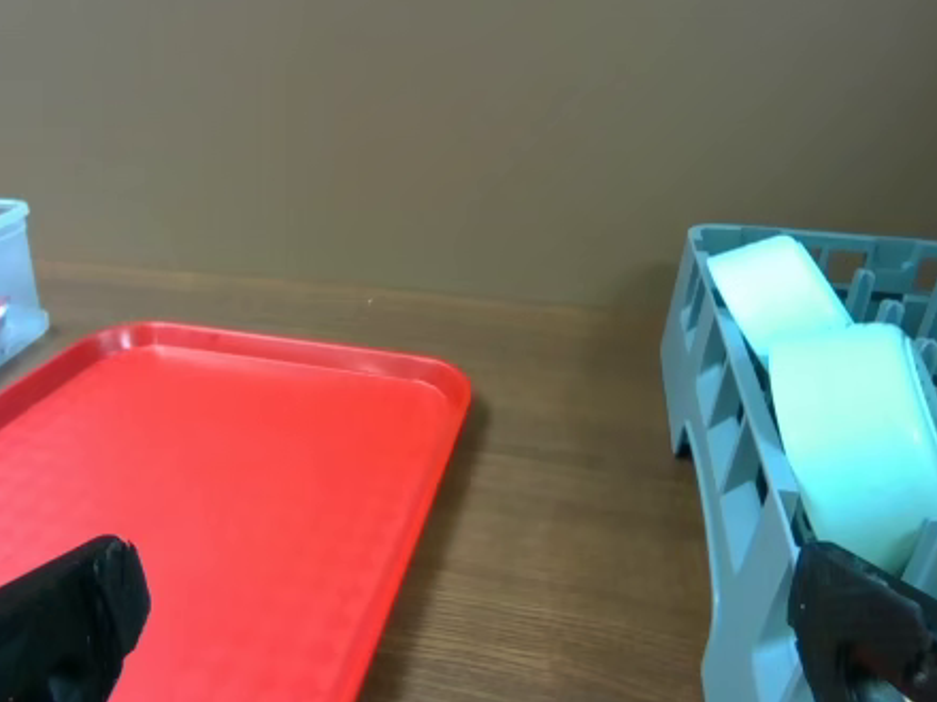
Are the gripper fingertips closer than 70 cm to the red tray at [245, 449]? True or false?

true

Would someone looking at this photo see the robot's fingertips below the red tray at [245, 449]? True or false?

true

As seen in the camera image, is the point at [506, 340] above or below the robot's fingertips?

above

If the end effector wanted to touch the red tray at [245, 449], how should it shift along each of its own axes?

13.4 cm to the left, 17.5 cm down, 27.6 cm forward

